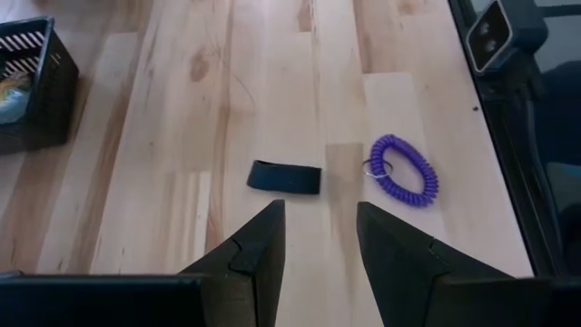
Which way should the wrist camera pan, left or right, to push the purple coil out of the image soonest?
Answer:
left
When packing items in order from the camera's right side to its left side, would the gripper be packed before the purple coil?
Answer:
no
